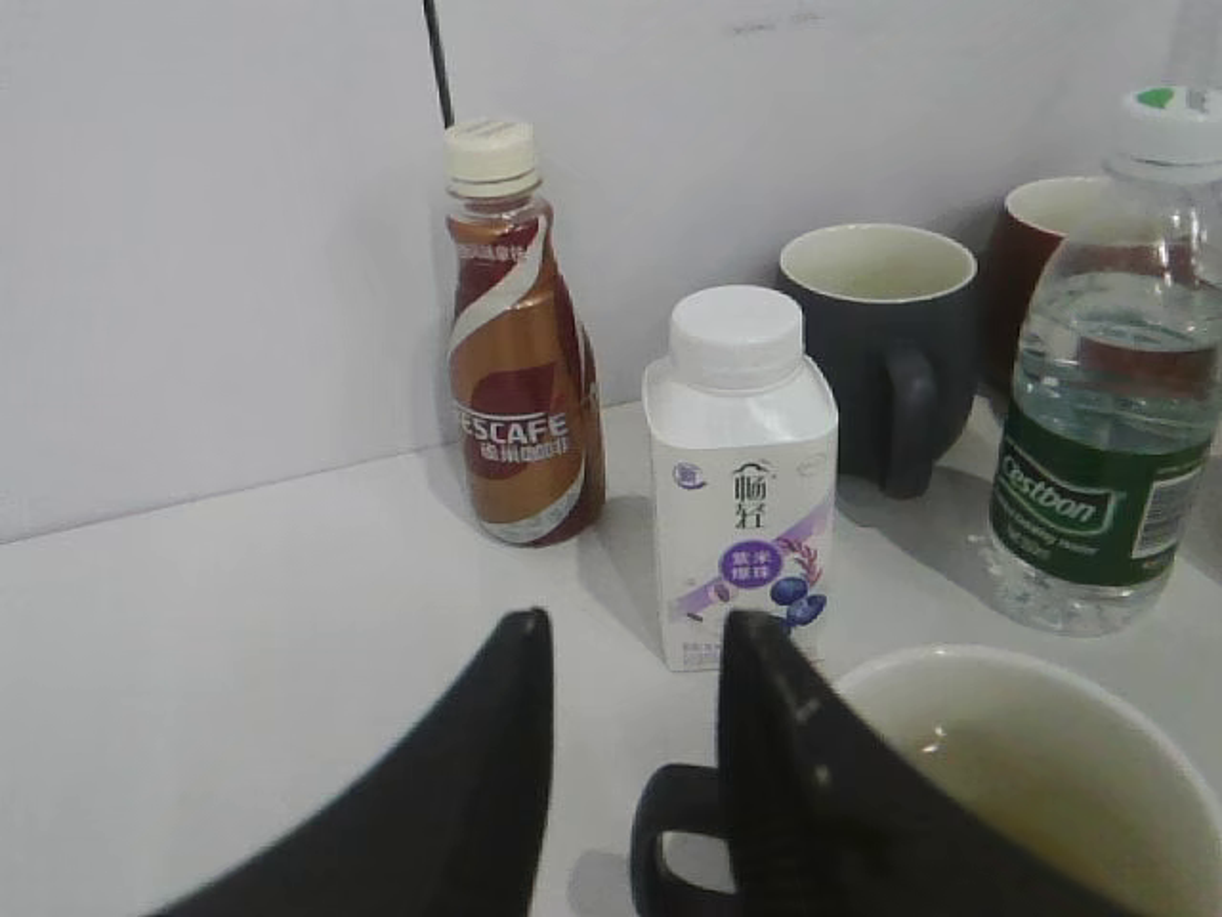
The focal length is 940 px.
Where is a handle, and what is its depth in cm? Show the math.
Position in the image: (913, 386)
Edges: (909, 497), (911, 345)
Apparent span = sqrt((911 - 909)^2 + (497 - 345)^2) = 152 px
Physical span ≈ 5.7 cm
Depth = focal length * physical span / apparent span = 940 * 5.7 / 152 = 35.2 cm
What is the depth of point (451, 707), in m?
0.092
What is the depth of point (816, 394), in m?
0.279
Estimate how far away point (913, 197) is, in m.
0.467
